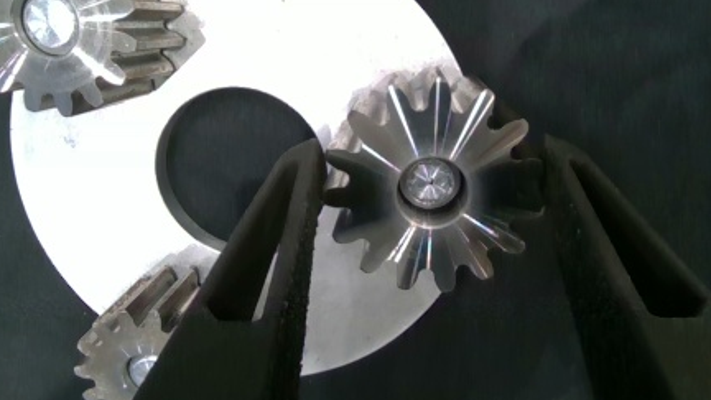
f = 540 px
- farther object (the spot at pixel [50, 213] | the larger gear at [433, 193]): The spot at pixel [50, 213].
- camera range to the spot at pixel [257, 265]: 9.3 centimetres.
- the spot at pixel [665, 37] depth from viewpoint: 13.6 centimetres.
